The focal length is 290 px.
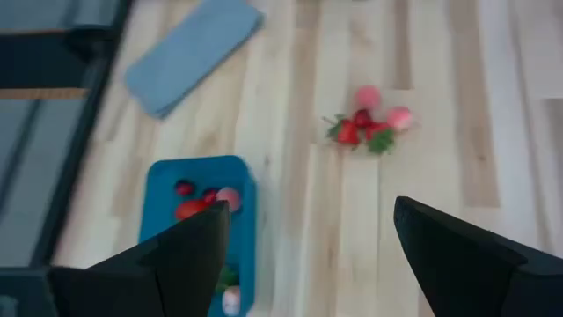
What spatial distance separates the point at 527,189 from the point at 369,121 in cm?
19.1

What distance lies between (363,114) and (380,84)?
0.204ft

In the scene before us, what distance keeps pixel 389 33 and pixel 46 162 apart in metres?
0.585

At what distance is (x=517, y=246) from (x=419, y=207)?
30 millimetres

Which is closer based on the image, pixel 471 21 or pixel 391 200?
pixel 391 200

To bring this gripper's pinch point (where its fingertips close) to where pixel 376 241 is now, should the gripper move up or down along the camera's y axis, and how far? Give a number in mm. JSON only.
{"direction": "down", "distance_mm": 75}

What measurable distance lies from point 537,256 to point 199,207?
344 mm

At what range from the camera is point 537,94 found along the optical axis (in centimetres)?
34.6

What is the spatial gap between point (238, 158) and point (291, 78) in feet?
0.539

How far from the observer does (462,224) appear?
80mm

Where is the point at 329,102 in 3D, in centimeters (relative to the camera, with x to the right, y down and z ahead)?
(6.3, -8.2, 39.8)

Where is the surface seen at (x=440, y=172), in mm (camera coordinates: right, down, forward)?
(188, 13, 342)

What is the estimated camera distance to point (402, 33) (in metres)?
0.408

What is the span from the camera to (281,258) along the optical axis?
13.72 inches

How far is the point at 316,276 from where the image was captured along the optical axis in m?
0.335

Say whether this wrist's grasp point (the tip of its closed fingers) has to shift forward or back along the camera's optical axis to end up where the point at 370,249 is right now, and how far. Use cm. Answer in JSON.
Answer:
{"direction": "forward", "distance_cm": 22.2}

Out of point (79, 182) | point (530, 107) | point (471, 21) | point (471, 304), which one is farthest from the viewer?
point (79, 182)

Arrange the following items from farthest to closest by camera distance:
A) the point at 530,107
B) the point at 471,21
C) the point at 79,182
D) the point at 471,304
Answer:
the point at 79,182 → the point at 471,21 → the point at 530,107 → the point at 471,304

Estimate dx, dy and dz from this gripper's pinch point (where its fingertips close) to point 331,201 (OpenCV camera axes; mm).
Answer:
(48, 31, 248)

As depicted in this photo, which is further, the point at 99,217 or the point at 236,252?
the point at 99,217

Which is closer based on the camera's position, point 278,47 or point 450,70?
point 450,70

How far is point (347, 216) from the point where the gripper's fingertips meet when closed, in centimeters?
25.2

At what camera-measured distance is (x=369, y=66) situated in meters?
0.402

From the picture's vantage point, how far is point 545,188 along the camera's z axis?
0.315 metres

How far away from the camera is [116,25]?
19.89 inches

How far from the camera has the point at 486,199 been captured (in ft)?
1.062

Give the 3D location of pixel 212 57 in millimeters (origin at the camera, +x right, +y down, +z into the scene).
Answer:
(-114, -164, 450)
